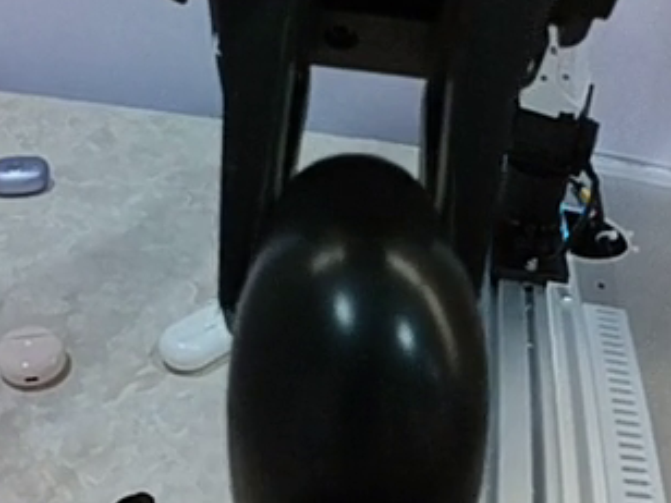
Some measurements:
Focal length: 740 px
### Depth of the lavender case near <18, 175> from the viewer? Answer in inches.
26 in

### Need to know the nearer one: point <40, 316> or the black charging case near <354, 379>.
the black charging case near <354, 379>

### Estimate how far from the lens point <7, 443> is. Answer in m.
0.42 m

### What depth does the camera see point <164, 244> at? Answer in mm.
622 mm

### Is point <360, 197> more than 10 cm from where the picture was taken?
no

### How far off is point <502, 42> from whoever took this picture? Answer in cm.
10 cm

